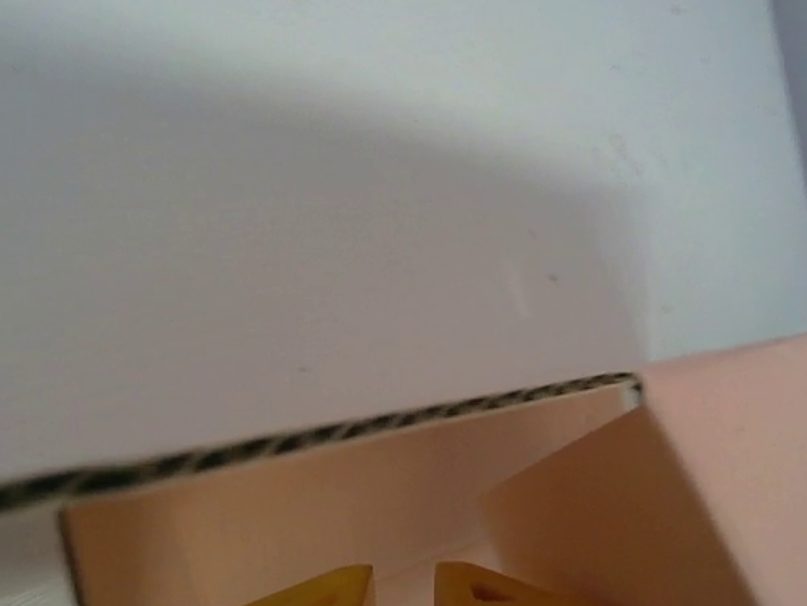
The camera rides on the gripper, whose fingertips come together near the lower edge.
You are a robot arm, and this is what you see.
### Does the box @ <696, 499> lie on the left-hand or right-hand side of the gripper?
Right.

